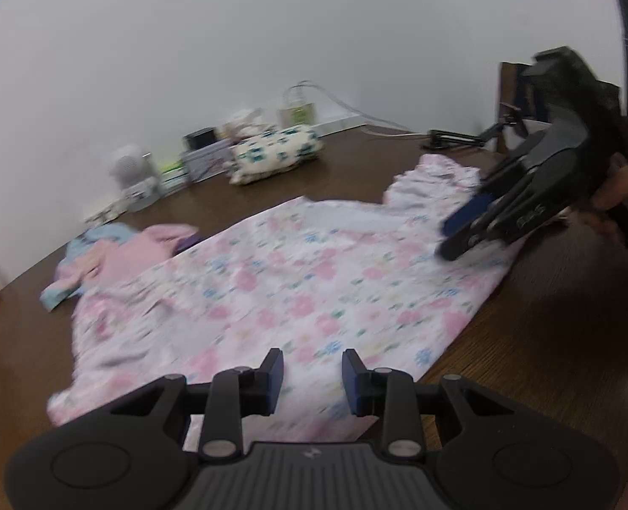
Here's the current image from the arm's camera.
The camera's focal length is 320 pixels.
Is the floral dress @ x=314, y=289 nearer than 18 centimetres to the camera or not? No
